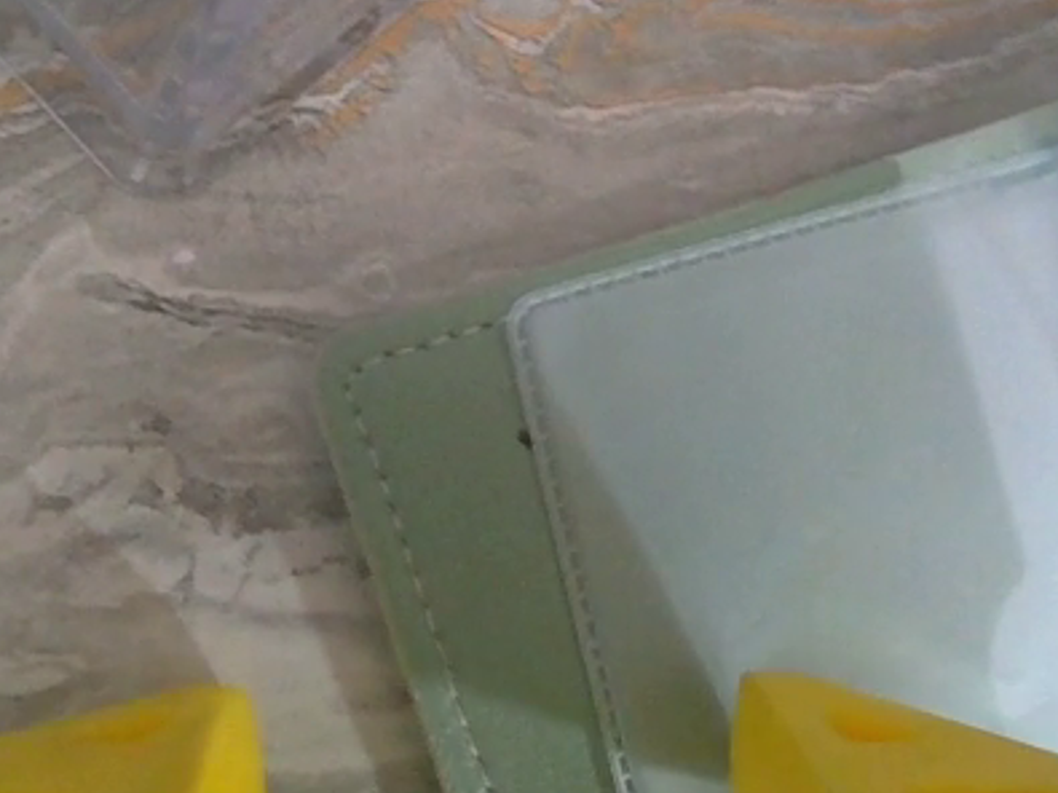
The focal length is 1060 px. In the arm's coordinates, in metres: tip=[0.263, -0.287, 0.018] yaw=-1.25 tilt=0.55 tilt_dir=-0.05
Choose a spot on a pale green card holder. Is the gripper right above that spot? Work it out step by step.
Pale green card holder: pixel (440, 443)
Spot straight below the gripper: (485, 727)
Error right in the image ≈ -0.004 m
Error up in the image ≈ 0.026 m
Image right, in the arm's axes = (cos(yaw), sin(yaw)) = (cos(-1.25), sin(-1.25)) = (0.315, -0.949)
Image up, in the arm's axes = (-sin(yaw), cos(yaw)) = (0.949, 0.315)
Move = error right * image right + error up * image up = -0.004 * (0.315, -0.949) + 0.026 * (0.949, 0.315) = (0.023, 0.012) m
Target = tip + move = (0.263, -0.287) + (0.023, 0.012) = (0.286, -0.275) m
Distance to move = sqrt(0.023^2 + 0.012^2) = 0.026 m
Lined up (within 0.02 m)? 0.026 >= 0.02, so no
